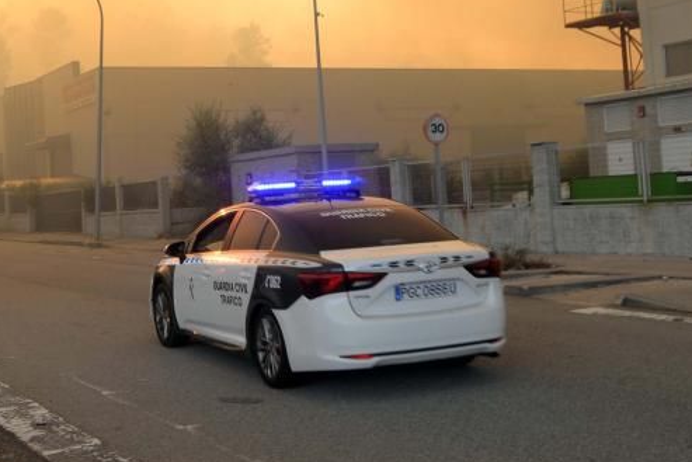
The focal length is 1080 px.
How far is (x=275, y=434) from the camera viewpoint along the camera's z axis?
726cm

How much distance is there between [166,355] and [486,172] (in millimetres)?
16802

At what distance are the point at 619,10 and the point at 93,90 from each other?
30.1 m

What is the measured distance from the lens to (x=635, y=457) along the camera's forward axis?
637 cm

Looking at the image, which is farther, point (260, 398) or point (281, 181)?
point (281, 181)

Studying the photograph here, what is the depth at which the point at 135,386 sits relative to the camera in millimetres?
9205

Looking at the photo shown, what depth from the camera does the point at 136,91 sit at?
6443cm

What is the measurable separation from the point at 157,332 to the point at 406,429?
487 cm

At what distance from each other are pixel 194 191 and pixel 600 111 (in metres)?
16.0

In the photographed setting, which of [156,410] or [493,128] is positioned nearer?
[156,410]

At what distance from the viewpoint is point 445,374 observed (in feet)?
30.1

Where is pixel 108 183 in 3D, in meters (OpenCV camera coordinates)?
(-11.66, -2.32, 52.54)

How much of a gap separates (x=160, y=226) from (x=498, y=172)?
66.5ft

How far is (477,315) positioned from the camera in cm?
856

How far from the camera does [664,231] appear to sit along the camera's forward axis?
21584mm

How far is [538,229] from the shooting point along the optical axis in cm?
2481

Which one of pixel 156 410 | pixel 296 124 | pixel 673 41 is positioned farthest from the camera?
pixel 296 124

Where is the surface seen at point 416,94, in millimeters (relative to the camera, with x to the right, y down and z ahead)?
(4838, -9465, 75507)

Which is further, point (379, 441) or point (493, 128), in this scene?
point (493, 128)

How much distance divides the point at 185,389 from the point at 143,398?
1.34 feet

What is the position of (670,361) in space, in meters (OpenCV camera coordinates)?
(2.71, 1.08, 9.57)

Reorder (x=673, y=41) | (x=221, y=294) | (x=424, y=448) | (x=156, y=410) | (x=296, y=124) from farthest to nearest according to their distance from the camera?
(x=296, y=124), (x=673, y=41), (x=221, y=294), (x=156, y=410), (x=424, y=448)

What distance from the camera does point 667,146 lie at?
29621 millimetres
